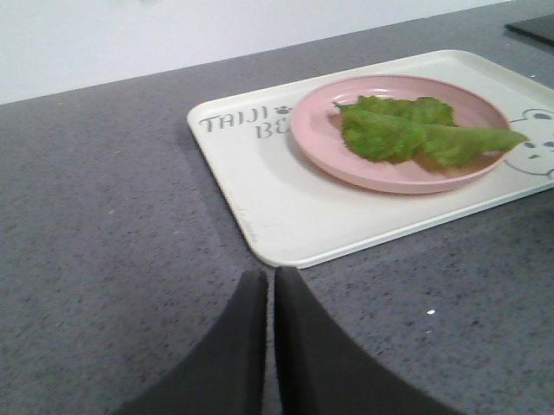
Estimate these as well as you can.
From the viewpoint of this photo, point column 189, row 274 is 30 centimetres away.
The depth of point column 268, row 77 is 57 centimetres.
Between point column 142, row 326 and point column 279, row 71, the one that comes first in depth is point column 142, row 326.
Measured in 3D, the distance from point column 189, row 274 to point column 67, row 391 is 10 centimetres.
